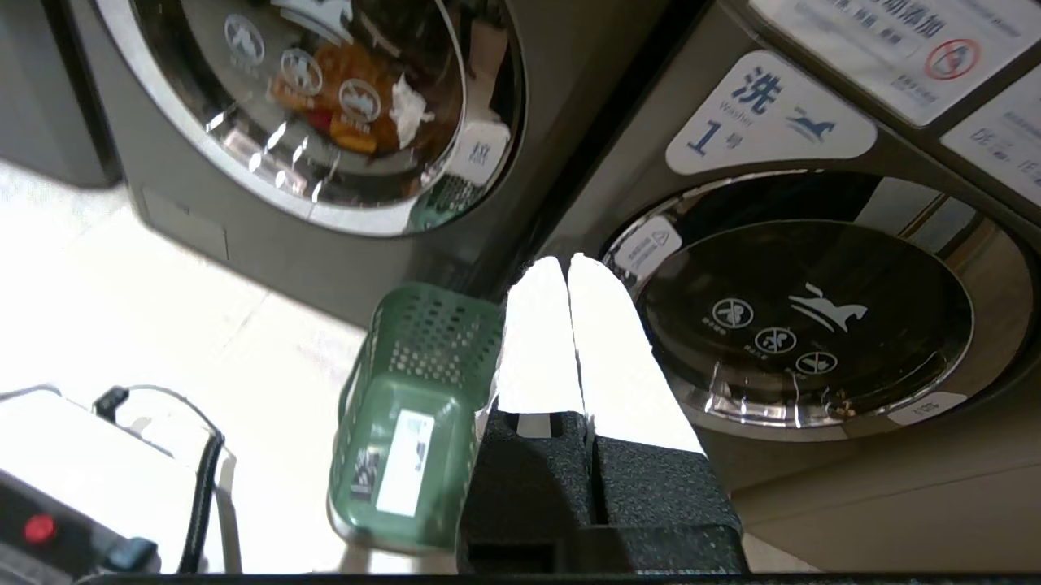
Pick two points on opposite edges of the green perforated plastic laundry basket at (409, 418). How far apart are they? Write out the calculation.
Actual span ≈ 45.0 cm
Endpoints: (382, 547), (438, 289)
Apparent span = sqrt((438 - 382)^2 + (547 - 289)^2) = 264 px
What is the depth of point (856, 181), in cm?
53.0
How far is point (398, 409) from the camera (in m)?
1.055
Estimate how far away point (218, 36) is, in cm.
65.4
